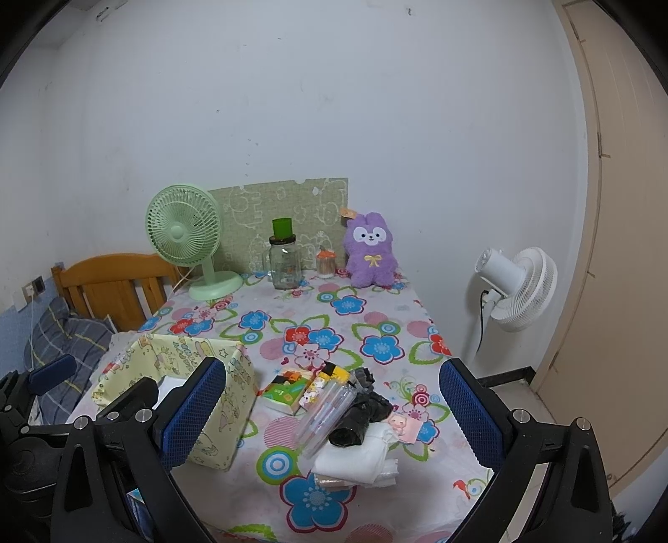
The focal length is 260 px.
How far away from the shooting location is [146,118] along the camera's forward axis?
59.7 cm

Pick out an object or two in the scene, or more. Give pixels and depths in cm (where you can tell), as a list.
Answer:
- purple plush rabbit (370, 250): 68.0 cm
- clear pouch (323, 412)
- white floor fan (518, 288): 63.7 cm
- folded white cloth (357, 458): 21.7 cm
- small pink packet (403, 427): 28.1 cm
- green tissue pack (286, 391): 33.0 cm

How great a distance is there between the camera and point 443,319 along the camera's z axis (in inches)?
35.79

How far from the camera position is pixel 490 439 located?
6.1 cm

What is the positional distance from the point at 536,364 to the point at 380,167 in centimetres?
133.3

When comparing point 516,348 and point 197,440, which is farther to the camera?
point 516,348

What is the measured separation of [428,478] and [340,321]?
365 mm

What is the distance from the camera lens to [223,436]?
22.7cm

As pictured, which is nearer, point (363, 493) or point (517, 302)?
point (363, 493)

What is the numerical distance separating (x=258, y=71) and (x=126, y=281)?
897 mm

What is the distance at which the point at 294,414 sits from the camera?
0.317 meters

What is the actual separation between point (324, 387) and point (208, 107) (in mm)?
823

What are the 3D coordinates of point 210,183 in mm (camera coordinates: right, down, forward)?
(-386, -281, 713)

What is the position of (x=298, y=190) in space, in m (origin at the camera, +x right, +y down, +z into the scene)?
(-0.104, -0.241, 0.736)

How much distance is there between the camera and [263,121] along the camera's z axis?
0.651 m

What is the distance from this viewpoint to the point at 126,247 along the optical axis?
76.6cm

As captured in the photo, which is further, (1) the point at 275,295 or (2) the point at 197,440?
(1) the point at 275,295

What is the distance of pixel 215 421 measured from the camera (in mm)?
216
